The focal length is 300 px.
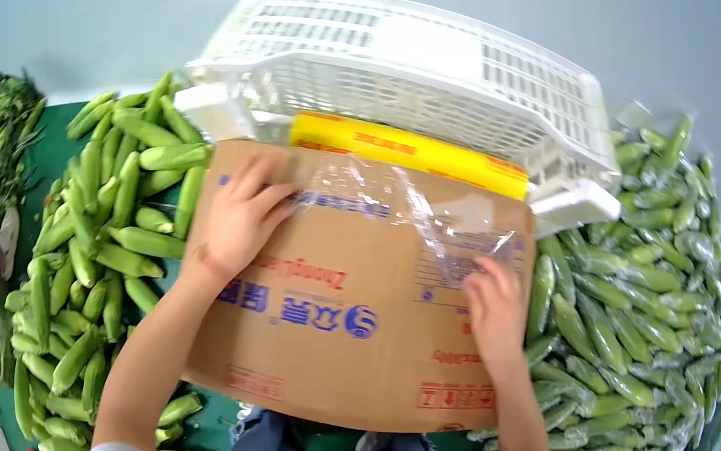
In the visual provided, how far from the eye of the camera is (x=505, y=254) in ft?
1.257

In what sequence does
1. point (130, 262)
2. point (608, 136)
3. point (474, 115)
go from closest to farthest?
point (608, 136), point (474, 115), point (130, 262)

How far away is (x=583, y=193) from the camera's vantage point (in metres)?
0.273

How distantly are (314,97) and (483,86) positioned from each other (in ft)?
1.068

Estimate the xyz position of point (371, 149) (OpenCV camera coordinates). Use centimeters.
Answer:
(1.8, -12.0, 46.0)

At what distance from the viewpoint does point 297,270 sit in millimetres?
351

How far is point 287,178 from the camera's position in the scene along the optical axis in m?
0.370

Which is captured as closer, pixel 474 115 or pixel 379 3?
pixel 379 3

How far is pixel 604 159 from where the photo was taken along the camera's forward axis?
25.3 centimetres

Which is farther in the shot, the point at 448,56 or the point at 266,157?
the point at 266,157

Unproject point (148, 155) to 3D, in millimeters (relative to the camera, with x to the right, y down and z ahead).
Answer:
(-515, -168, 569)

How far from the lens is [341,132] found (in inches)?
18.25

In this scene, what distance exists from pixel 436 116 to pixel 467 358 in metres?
0.384

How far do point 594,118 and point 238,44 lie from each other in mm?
446

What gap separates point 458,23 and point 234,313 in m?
0.463

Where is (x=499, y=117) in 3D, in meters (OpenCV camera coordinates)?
(0.226, -0.175, 0.420)

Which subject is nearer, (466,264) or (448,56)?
(448,56)

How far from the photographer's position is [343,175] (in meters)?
0.384

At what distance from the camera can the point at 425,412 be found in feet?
1.024

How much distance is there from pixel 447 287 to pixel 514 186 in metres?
0.232

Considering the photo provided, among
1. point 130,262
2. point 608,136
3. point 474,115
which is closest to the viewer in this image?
point 608,136

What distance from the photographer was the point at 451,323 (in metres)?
0.350

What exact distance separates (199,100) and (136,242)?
1.434 ft
